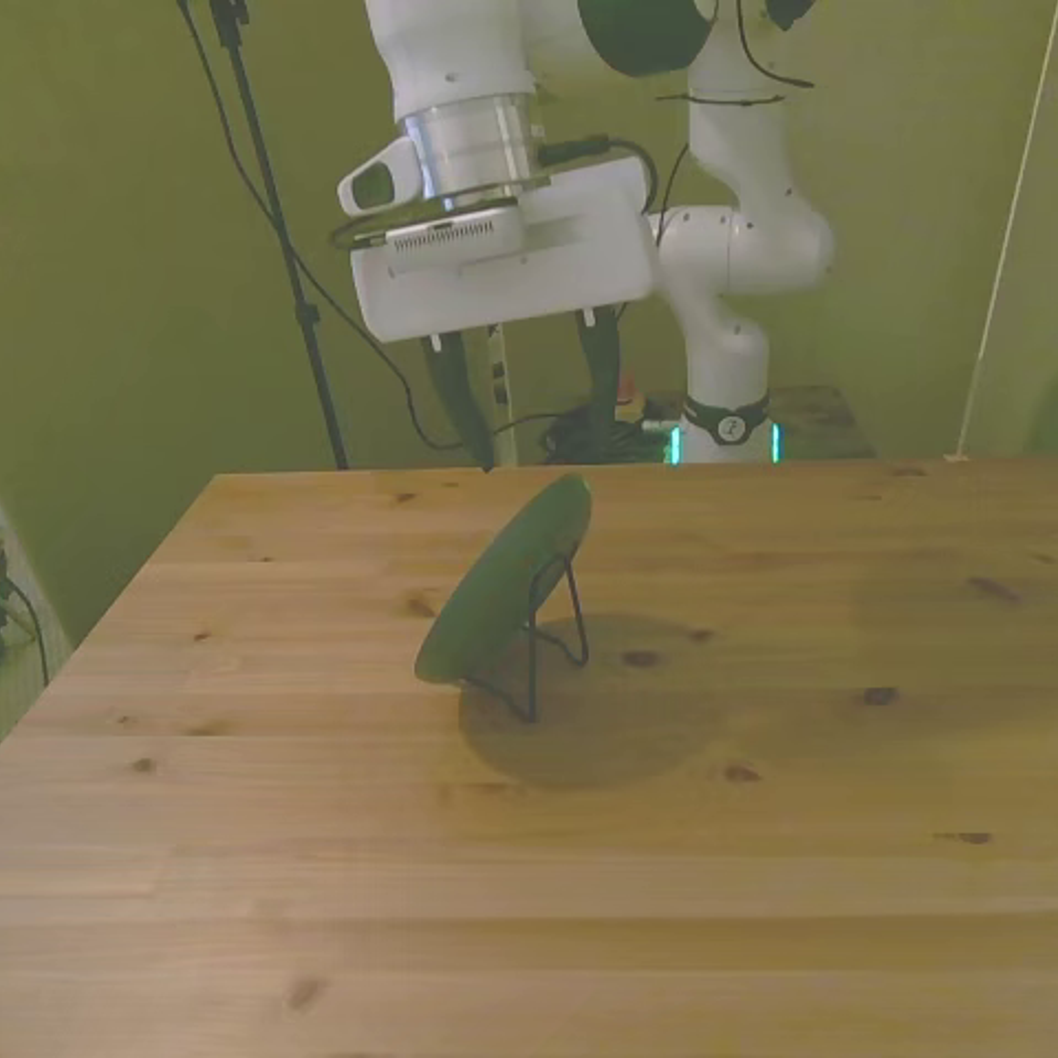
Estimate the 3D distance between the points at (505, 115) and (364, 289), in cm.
14.7
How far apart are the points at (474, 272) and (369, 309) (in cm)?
8.2
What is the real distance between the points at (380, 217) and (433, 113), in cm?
7.7
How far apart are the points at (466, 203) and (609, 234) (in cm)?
8.7
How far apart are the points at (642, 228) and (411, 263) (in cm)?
15.1
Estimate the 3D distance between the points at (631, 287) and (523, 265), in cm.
6.9
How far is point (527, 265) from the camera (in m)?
0.52
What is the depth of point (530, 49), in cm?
52.6
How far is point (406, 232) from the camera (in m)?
0.53
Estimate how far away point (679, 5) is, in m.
0.49
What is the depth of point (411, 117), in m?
0.48
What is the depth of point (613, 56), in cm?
51.3
